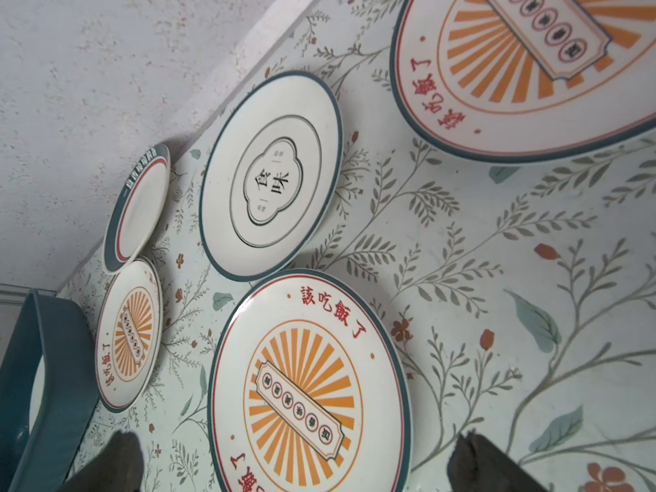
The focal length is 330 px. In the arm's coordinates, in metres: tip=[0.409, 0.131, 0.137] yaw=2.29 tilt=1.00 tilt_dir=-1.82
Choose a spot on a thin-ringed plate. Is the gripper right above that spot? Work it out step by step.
Thin-ringed plate: pixel (308, 393)
Spot straight below the gripper: (444, 414)
Offset right in the image: about -0.091 m
Offset up in the image: about 0.008 m
Image right, in the arm's axes = (cos(yaw), sin(yaw)) = (cos(2.29), sin(2.29)) = (-0.659, 0.752)
Image up, in the arm's axes = (-sin(yaw), cos(yaw)) = (-0.752, -0.659)
Move = offset right * image right + offset up * image up = -0.091 * (-0.659, 0.752) + 0.008 * (-0.752, -0.659) = (0.054, -0.074) m
Goal = tip + move = (0.409, 0.131) + (0.054, -0.074) = (0.463, 0.057) m
Length of the move = sqrt(0.054^2 + (-0.074)^2) = 0.092 m
Lined up (within 0.02 m)? 0.092 >= 0.02, so no
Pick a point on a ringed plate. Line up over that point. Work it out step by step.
Ringed plate: pixel (129, 328)
Spot straight below the gripper: (444, 414)
Offset right in the image: about -0.387 m
Offset up in the image: about 0.074 m
Image right, in the arm's axes = (cos(yaw), sin(yaw)) = (cos(2.29), sin(2.29)) = (-0.659, 0.752)
Image up, in the arm's axes = (-sin(yaw), cos(yaw)) = (-0.752, -0.659)
Move = offset right * image right + offset up * image up = -0.387 * (-0.659, 0.752) + 0.074 * (-0.752, -0.659) = (0.199, -0.340) m
Goal = tip + move = (0.409, 0.131) + (0.199, -0.340) = (0.608, -0.209) m
Length of the move = sqrt(0.199^2 + (-0.340)^2) = 0.394 m
Lined up before the move (within 0.02 m)? 0.394 >= 0.02, so no
